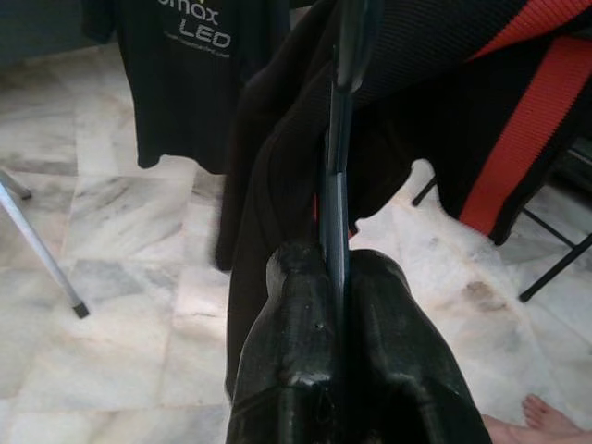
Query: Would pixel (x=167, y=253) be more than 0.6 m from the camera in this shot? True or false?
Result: True
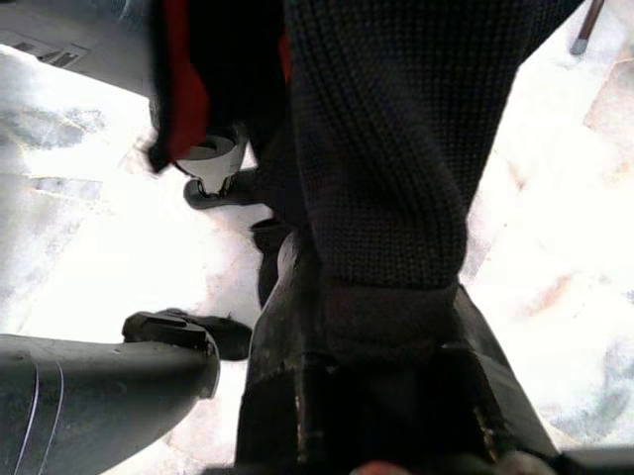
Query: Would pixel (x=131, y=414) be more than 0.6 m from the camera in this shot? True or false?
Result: False
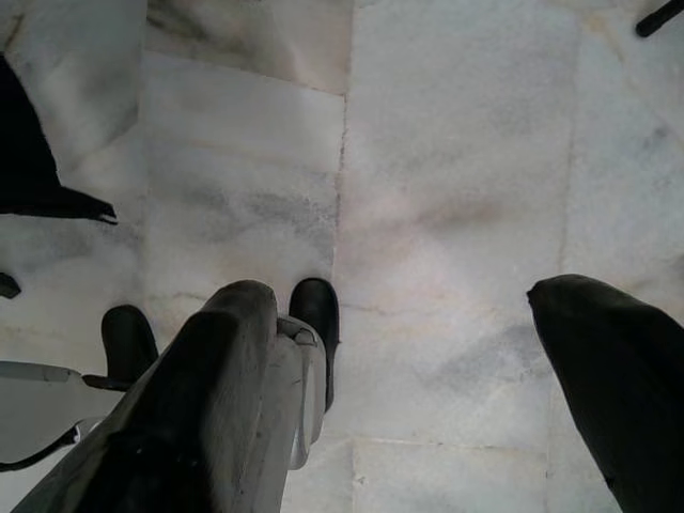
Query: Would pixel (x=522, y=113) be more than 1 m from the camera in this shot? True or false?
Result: False
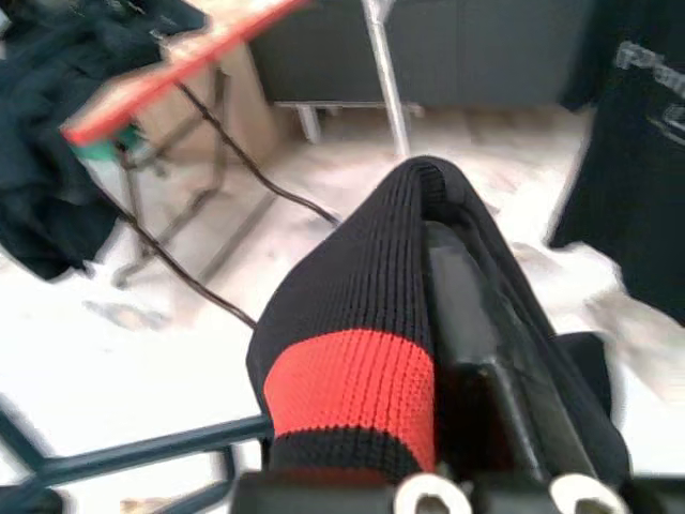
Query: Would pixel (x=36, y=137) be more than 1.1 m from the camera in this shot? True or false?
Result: False
